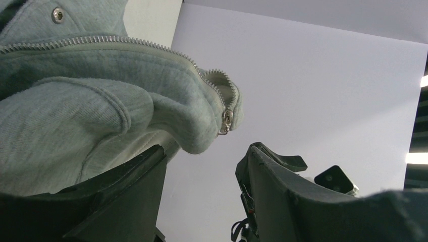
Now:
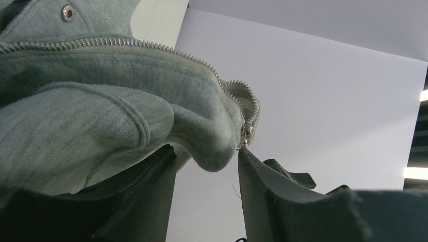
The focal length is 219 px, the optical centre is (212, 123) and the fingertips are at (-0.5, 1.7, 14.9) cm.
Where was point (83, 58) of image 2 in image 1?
[71, 56]
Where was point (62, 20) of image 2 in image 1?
[53, 22]
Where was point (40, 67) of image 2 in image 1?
[34, 66]
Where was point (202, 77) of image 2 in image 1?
[180, 68]
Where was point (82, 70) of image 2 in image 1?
[71, 67]
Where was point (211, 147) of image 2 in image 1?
[190, 130]
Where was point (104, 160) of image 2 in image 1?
[96, 147]
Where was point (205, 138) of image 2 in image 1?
[184, 123]
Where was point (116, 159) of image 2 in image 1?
[107, 145]
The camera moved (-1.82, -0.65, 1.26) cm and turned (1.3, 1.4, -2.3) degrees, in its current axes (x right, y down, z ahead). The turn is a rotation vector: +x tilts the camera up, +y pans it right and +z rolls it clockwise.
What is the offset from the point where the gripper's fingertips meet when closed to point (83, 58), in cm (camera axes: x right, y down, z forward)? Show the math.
Match in image 1: (71, 56)
Lens distortion: small
With the camera's turn undone = (71, 56) rotated by (-1.3, -1.4, 2.3) degrees = (67, 55)
Shift in x = 67 - 83 = -16 px
Pixels from centre = 67 - 212 = -145 px
Depth = (focal length × move right - pixels from centre × move ahead) / shift = (219 × (-1.82) - (-145) × 1.26) / (-16) = (-398.58 - (-182.7)) / (-16) = -215.88 / (-16) = 13.5 cm
Right of the camera ≈ -8.1 cm
Down from the camera ≈ -4.1 cm
Offset = (right, down, depth) - fingertips = (-8.1, -4.1, 13.5) - (-0.5, 1.7, 14.9) = (-7.6, -5.8, -1.4) cm
Is that point where the fingertips would close? no
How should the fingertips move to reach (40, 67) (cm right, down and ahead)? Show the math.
Match in image 1: (34, 66)
Lens distortion: small
With the camera's turn undone = (34, 66) rotated by (-1.3, -1.4, 2.3) degrees = (28, 63)
Shift in x = 28 - 40 = -12 px
Pixels from centre = 28 - 212 = -184 px
Depth = (focal length × move right - pixels from centre × move ahead) / shift = (219 × (-1.82) - (-184) × 1.26) / (-12) = (-398.58 - (-231.84)) / (-12) = -166.74 / (-12) = 13.9 cm
Right of the camera ≈ -11.1 cm
Down from the camera ≈ -3.6 cm
Offset = (right, down, depth) - fingertips = (-11.1, -3.6, 13.9) - (-0.5, 1.7, 14.9) = (-10.6, -5.3, -1.0) cm
Is that point where the fingertips would close? no
